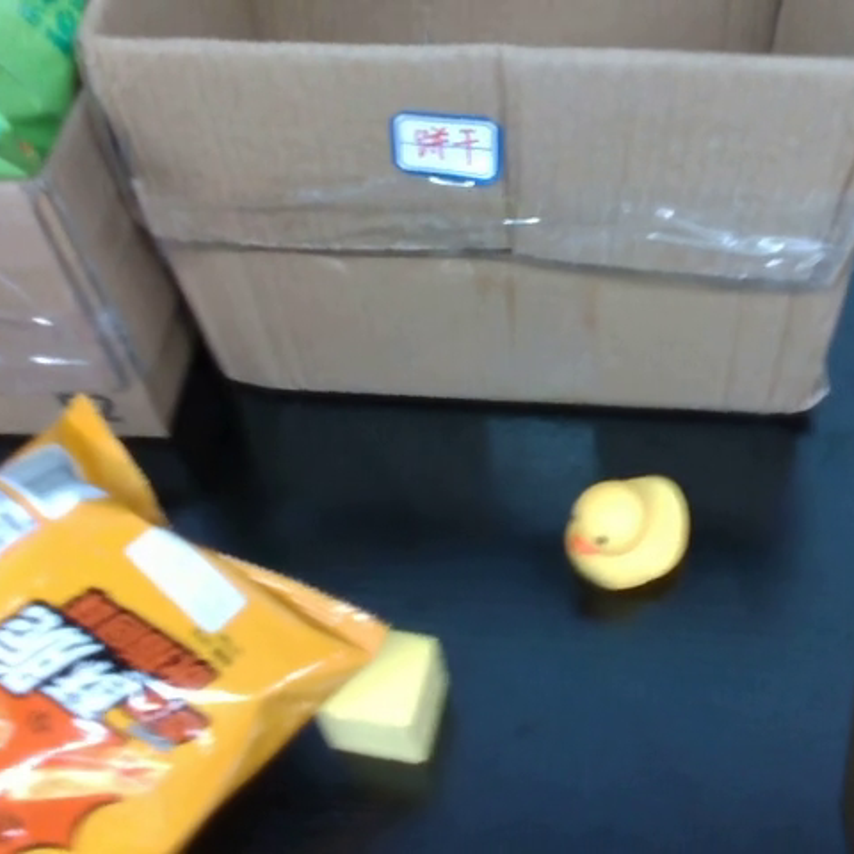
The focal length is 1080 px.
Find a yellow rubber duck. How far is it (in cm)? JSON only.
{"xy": [628, 532], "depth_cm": 42.1}
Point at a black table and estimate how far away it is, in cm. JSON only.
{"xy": [717, 696], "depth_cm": 41.1}
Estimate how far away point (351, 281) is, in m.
0.45
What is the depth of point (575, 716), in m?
0.41
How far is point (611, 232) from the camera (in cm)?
40.2
